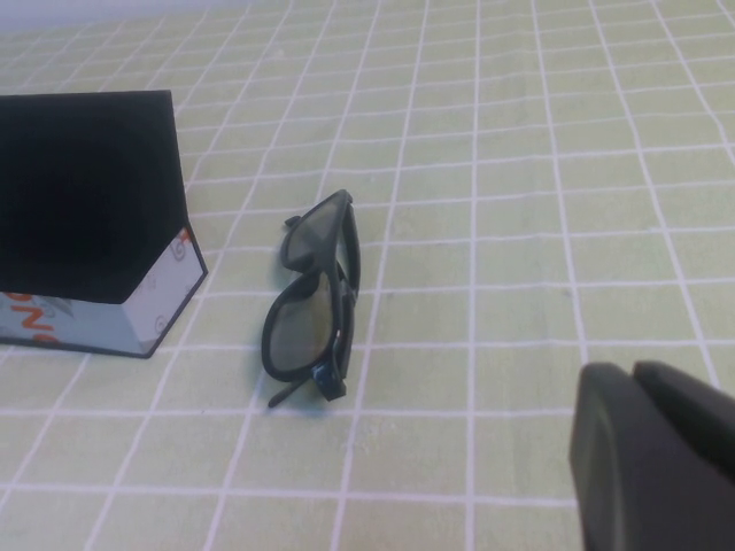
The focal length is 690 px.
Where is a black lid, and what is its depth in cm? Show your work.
Pixel: (93, 201)
Edges: (94, 94), (94, 301)
Span in pixels = 301 - 94 = 207 px
Physical span ≈ 10.7 cm
Depth = focal length * physical span / span in pixels = 690 * 10.7 / 207 = 35.7 cm
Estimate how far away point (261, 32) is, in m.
0.706
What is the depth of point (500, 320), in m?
0.332
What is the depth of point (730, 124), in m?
0.435
